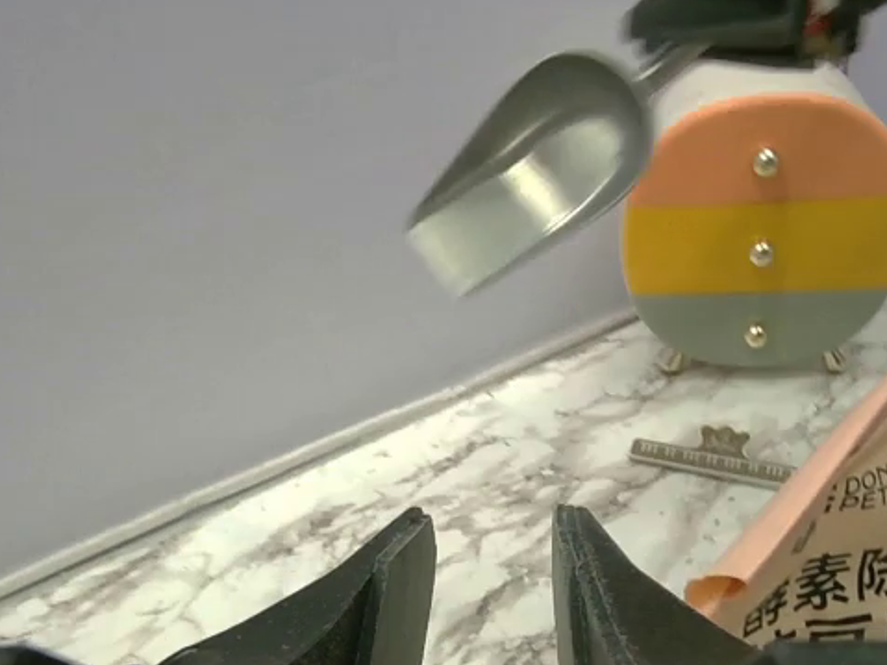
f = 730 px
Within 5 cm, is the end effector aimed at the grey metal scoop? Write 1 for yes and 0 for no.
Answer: 0
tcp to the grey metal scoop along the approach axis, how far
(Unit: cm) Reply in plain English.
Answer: About 27.4 cm, forward only.
